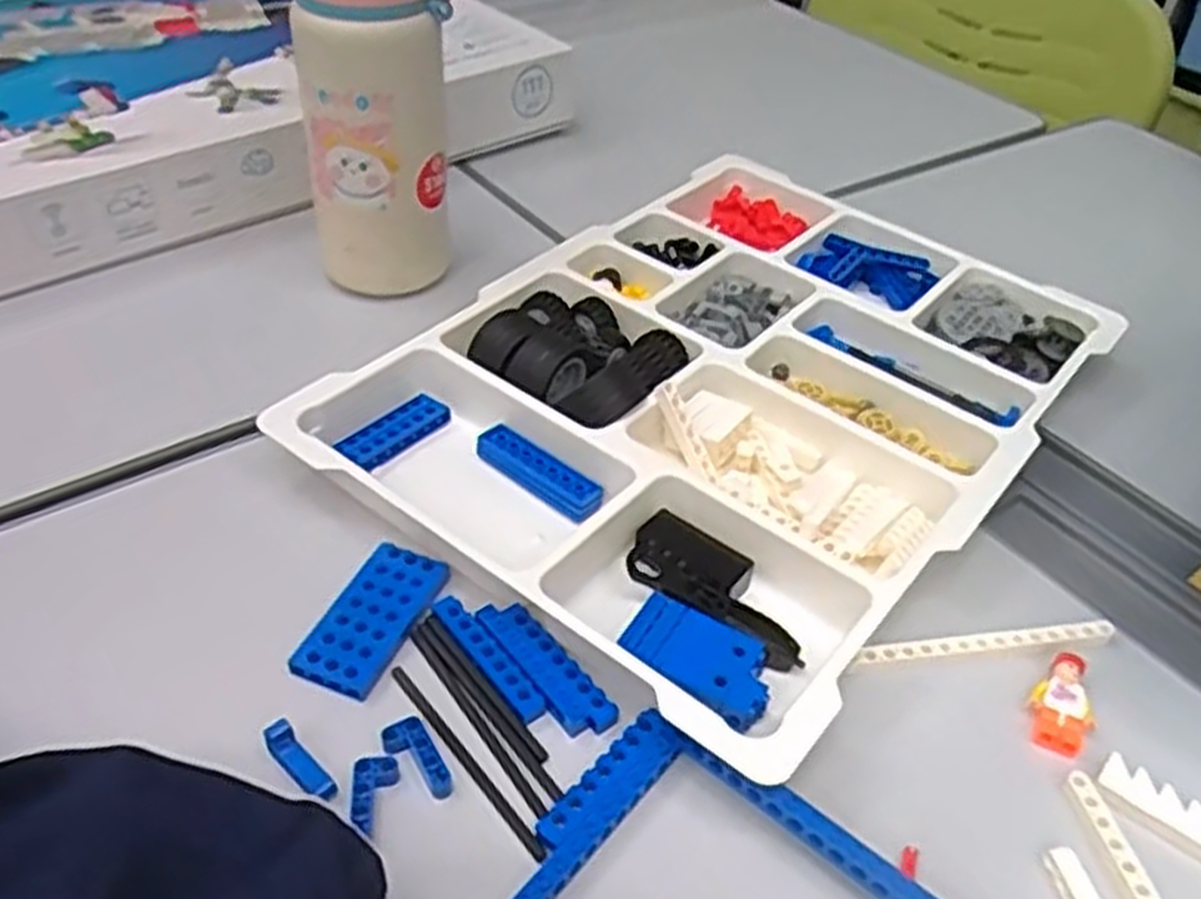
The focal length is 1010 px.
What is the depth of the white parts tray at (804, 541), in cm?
50.2
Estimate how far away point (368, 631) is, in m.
0.392
